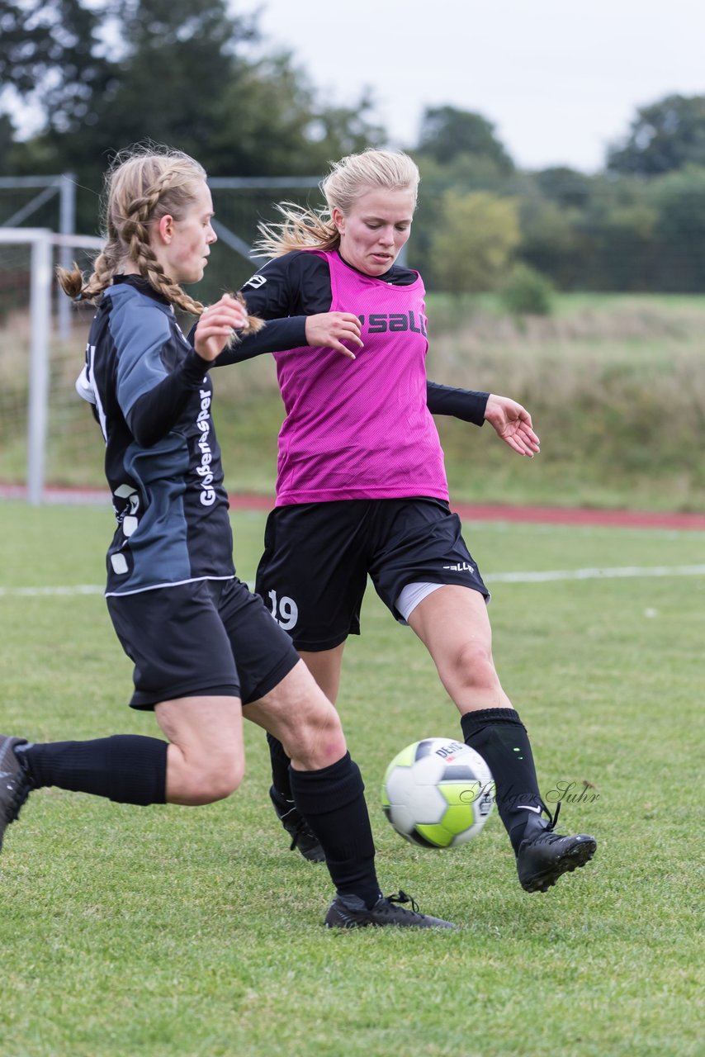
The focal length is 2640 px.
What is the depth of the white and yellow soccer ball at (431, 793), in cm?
696.9
